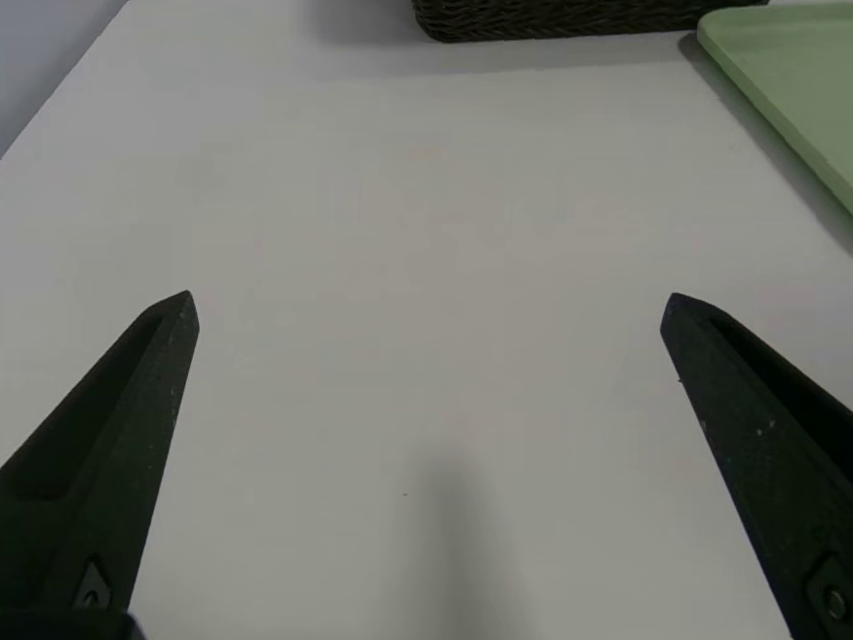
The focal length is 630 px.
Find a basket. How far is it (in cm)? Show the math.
Pixel: (472, 6)
Opposite edges: (414, 7), (725, 7)
Size in the image = 725 - 414 = 311 px
Real size ≈ 21.0 cm
Distance = focal length · real size / size in the image = 630 · 21.0 / 311 = 42.5 cm
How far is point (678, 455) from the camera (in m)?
0.20
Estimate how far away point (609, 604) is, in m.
0.17
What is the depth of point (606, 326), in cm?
24.2
